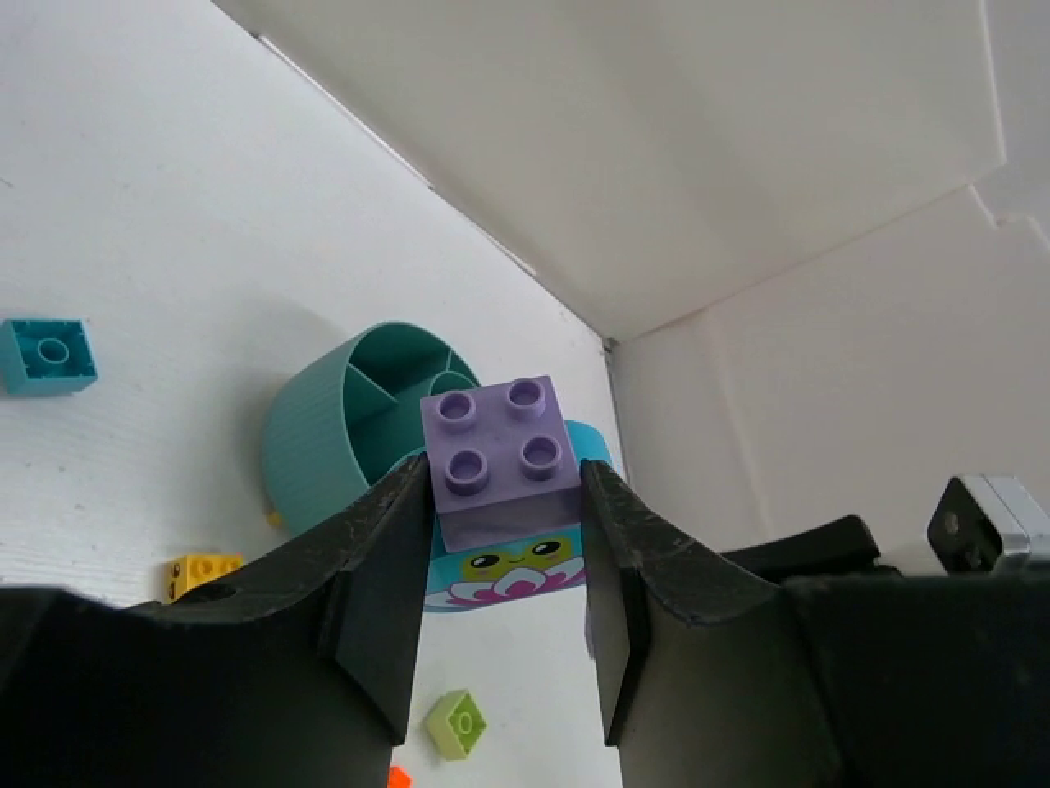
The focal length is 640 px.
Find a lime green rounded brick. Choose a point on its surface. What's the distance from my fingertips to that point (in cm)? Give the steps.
Where the fingertips would meet: pixel (504, 473), depth ~ 14.9 cm
Lime green rounded brick: pixel (453, 721), depth ~ 42.9 cm
Ahead = object depth - fingertip depth = 42.9 - 14.9 = 28.0 cm
Right of the fingertips ~ -4.5 cm
Down from the fingertips ~ 19.8 cm
Distance = sqrt(ahead**2 + right**2 + down**2) = sqrt(28.0**2 + (-4.5)**2 + 19.8**2) = 34.6 cm
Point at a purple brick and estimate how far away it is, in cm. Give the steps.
Location: (504, 471)
Edge pixels: (488, 387), (516, 538)
Apparent size = sqrt((516 - 488)**2 + (538 - 387)**2) = 154 px
Physical size ~ 3.6 cm
Distance = focal length * physical size / apparent size = 640 * 3.6 / 154 = 15.0 cm
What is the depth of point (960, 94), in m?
0.696
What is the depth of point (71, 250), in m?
0.349
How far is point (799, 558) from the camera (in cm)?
28.8
